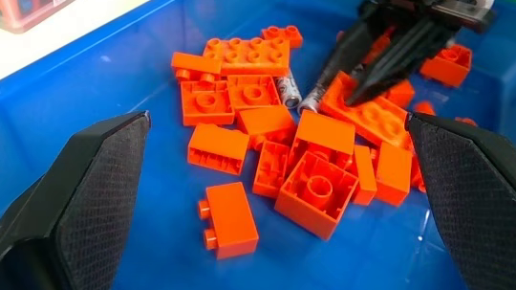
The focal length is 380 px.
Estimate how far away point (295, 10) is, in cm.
34.5
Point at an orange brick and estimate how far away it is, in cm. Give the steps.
Position in the image: (232, 236)
Endpoints: (220, 184), (235, 256)
Span in the image = √((235 − 220)² + (256 − 184)²) = 74 px
Real span ≈ 3.3 cm
Distance = focal length × real span / span in the image = 380 × 3.3 / 74 = 16.9 cm
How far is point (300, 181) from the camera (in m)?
0.197
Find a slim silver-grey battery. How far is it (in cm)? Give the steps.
Position in the image: (288, 89)
Endpoints: (282, 77), (294, 107)
Span in the image = √((294 − 282)² + (107 − 77)²) = 32 px
Real span ≈ 2.2 cm
Distance = focal length × real span / span in the image = 380 × 2.2 / 32 = 26.1 cm
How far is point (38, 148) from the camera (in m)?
0.183
